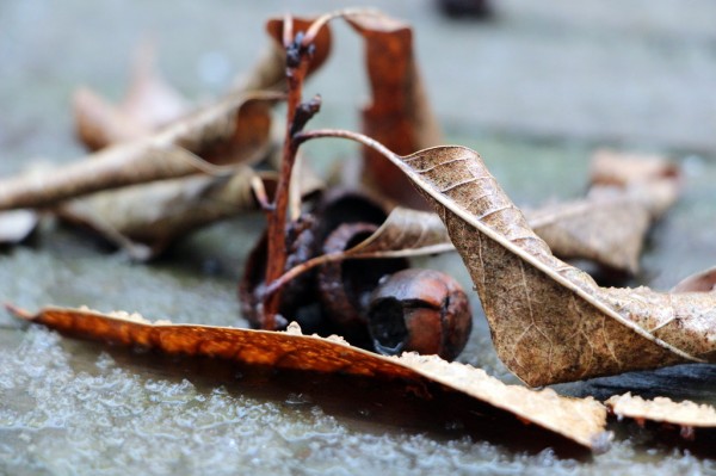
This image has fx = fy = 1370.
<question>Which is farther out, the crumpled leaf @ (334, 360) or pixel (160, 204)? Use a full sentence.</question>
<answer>For the crumpled leaf @ (334, 360) versus pixel (160, 204), the deeper object is pixel (160, 204).</answer>
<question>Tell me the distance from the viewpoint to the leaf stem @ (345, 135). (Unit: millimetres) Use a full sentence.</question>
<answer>Measured from the camera, the leaf stem @ (345, 135) is 175 mm away.</answer>
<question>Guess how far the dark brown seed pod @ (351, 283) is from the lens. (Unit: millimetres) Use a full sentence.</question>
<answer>The image puts the dark brown seed pod @ (351, 283) at a depth of 185 mm.</answer>
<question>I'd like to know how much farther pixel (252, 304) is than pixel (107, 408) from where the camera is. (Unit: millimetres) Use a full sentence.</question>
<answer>Compared with pixel (107, 408), pixel (252, 304) is farther from the lens by 27 mm.</answer>
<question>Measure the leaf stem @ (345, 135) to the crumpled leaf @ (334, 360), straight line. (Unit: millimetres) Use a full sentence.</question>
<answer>Measured point to point, the leaf stem @ (345, 135) and the crumpled leaf @ (334, 360) are 31 mm apart.</answer>
